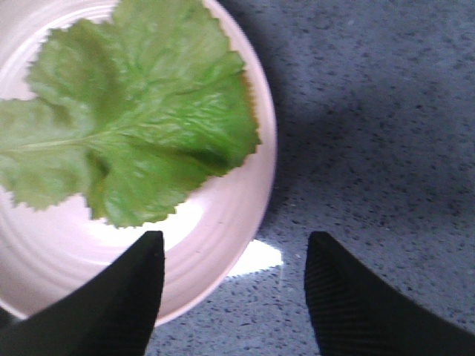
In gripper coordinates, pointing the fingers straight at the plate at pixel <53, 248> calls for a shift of 107 mm to the left and 52 mm down.
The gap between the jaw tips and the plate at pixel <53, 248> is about 146 mm.
